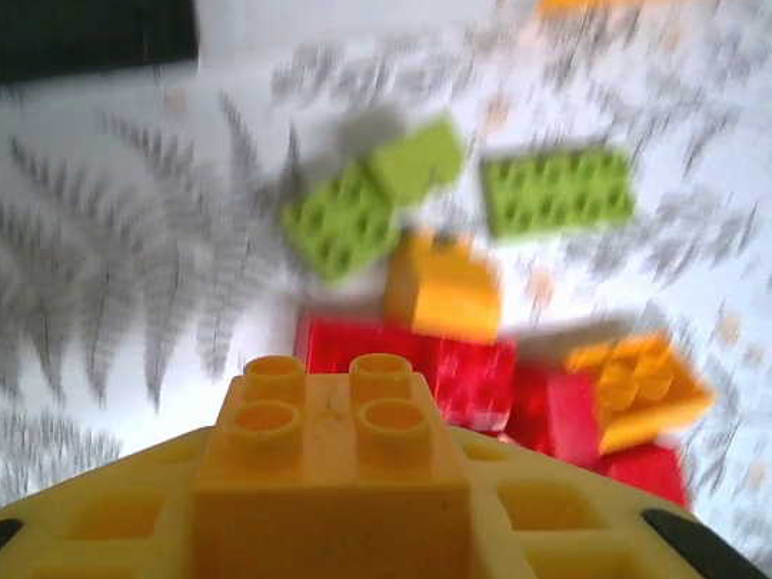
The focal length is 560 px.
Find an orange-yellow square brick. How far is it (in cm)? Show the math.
Location: (649, 395)
Endpoints: (622, 340), (660, 434)
Size in the image = √((660 - 622)² + (434 - 340)²) = 101 px
Actual size ≈ 3.6 cm
Depth = focal length × actual size / size in the image = 560 × 3.6 / 101 = 20.0 cm
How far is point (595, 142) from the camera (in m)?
0.239
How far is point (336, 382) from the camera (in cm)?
9.7
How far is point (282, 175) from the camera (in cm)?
20.7
